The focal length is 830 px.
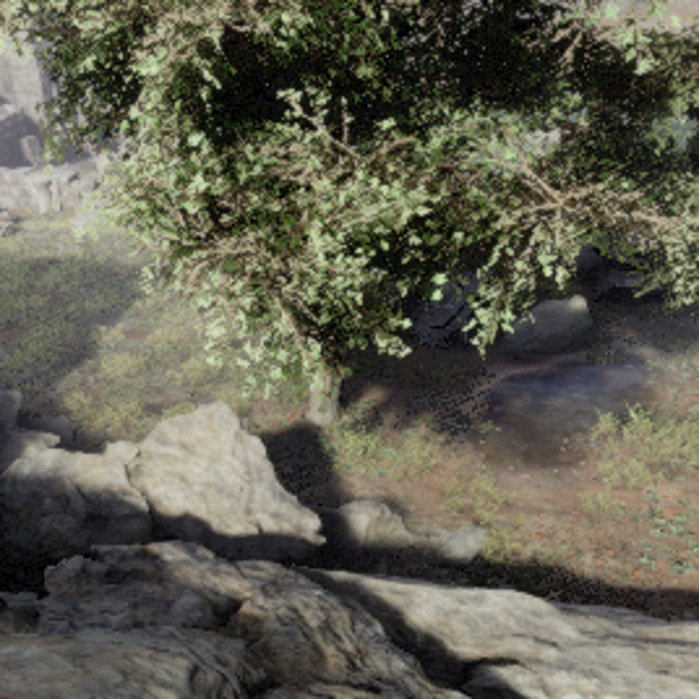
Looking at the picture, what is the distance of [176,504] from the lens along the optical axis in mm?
11825

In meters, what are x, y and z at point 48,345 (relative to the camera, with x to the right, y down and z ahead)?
(-7.85, -0.08, 20.60)

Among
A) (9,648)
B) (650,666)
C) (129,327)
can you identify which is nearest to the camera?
(9,648)

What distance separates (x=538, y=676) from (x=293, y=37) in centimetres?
681

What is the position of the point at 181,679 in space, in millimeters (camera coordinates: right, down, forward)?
(-1041, 2034, 4905)

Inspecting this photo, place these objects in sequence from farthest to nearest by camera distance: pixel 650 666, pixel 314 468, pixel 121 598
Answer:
pixel 314 468 → pixel 650 666 → pixel 121 598

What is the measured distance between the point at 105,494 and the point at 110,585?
14.8ft

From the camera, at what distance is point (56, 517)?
11698mm

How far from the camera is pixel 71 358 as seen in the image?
797 inches

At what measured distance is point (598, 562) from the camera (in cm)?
1304

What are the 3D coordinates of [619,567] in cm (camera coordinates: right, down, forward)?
(376, 322, 1298)

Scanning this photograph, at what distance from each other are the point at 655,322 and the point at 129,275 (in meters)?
14.5

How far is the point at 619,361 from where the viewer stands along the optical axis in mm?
18606

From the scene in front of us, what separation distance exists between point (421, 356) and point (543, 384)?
2.76 metres

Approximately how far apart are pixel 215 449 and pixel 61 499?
8.16 ft

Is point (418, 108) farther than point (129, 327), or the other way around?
point (129, 327)

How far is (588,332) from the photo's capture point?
1951cm

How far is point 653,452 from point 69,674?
42.4ft

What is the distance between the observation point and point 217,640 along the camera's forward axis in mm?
6167

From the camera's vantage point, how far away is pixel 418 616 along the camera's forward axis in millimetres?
8492

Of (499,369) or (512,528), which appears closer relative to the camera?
(512,528)

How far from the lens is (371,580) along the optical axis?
28.9 ft

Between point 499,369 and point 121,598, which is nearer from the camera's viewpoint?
point 121,598
